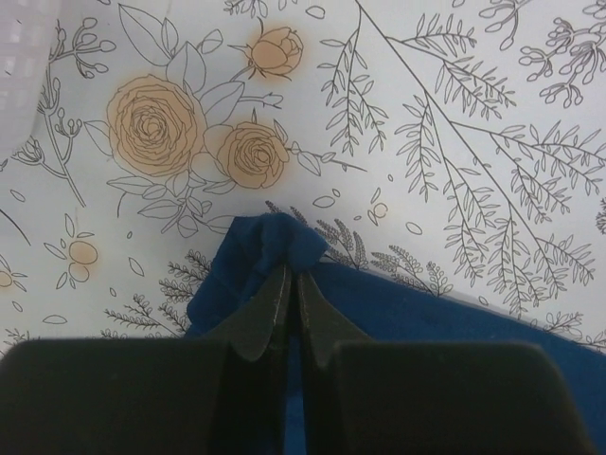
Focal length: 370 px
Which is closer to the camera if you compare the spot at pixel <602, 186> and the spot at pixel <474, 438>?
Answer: The spot at pixel <474, 438>
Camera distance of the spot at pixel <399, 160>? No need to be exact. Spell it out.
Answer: Fifteen centimetres
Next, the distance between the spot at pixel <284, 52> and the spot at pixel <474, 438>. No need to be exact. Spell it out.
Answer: Fourteen centimetres
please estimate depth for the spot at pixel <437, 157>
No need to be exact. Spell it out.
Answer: Fifteen centimetres
